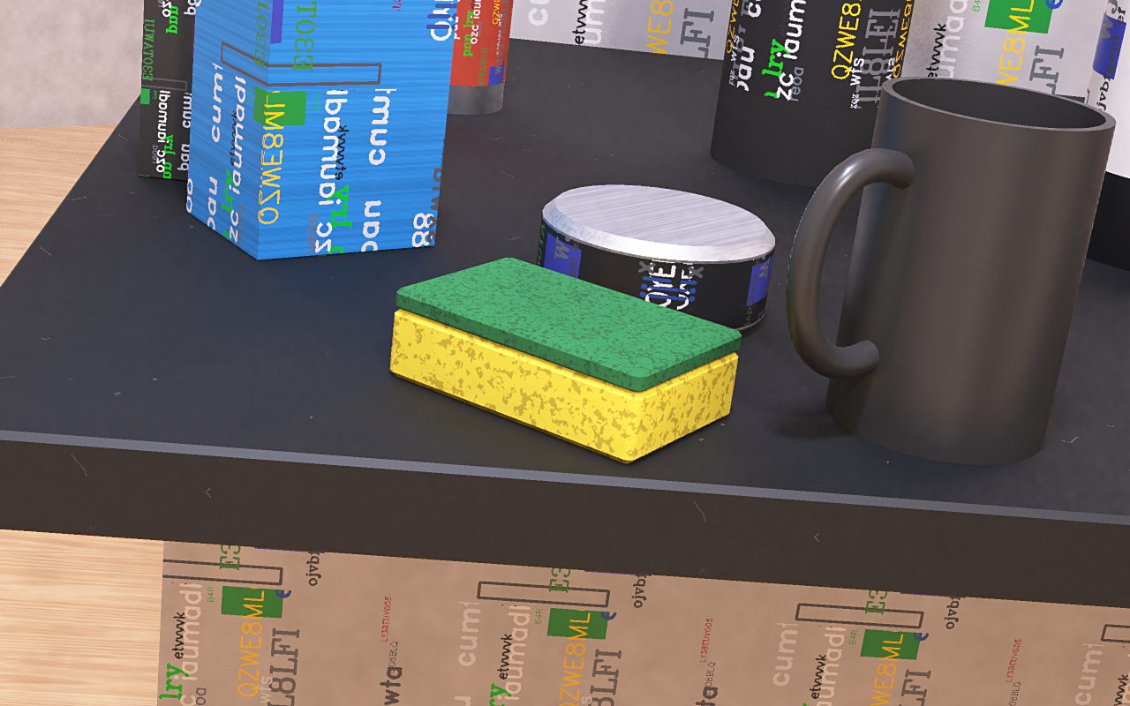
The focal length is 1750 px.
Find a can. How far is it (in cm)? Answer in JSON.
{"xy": [662, 249], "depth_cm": 59.6}
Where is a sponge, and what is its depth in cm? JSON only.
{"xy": [565, 356], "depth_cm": 50.6}
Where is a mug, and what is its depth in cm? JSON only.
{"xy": [953, 266], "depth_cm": 51.5}
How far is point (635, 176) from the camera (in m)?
0.83
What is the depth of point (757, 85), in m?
0.84
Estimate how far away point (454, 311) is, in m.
0.53
